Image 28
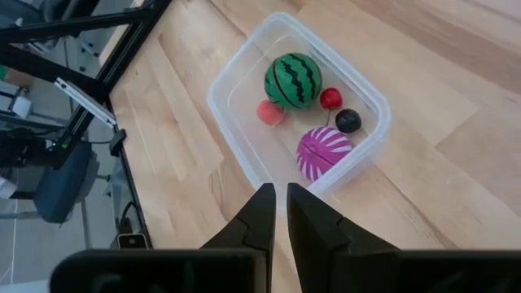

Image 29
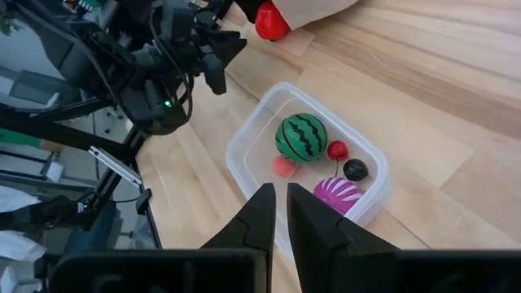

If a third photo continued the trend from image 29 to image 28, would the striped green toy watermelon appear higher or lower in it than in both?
higher

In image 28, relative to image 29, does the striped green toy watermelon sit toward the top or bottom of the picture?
top

